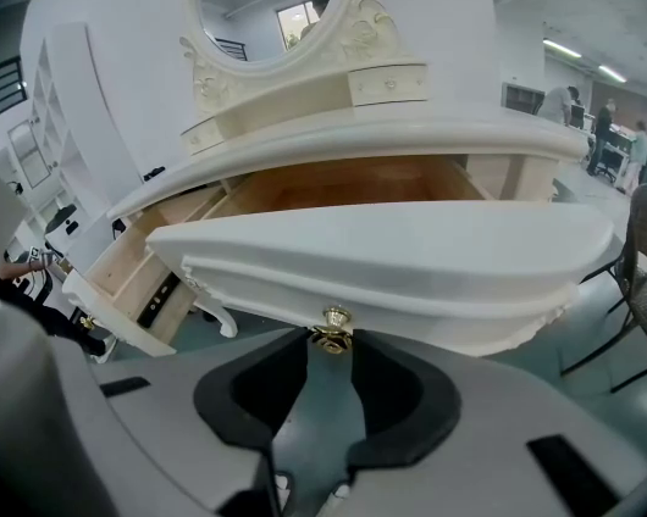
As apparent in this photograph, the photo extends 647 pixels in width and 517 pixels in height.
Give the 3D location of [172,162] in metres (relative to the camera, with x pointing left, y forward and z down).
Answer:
(0.704, 0.652, -0.425)

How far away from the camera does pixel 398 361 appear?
6.9 centimetres

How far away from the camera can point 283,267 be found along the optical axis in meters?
0.12

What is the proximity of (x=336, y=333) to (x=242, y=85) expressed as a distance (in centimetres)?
69.4

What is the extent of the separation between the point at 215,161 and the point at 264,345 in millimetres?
223

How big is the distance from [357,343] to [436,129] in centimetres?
16.5

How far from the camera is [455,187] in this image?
0.17 m

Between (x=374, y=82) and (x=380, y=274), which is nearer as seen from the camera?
(x=380, y=274)

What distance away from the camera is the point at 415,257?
9.1 cm

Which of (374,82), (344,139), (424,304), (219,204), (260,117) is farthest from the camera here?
(260,117)

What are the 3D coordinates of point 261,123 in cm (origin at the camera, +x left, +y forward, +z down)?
(19.4, 46.6, -40.8)

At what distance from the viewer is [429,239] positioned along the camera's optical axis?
0.09 metres

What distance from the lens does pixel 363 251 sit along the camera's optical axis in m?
0.10

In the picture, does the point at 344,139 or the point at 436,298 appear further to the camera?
the point at 344,139

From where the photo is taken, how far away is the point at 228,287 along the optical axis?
155mm

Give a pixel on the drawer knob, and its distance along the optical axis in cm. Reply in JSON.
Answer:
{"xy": [335, 327], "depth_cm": 12.2}

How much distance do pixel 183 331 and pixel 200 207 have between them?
3.453ft

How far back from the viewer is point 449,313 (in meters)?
0.10
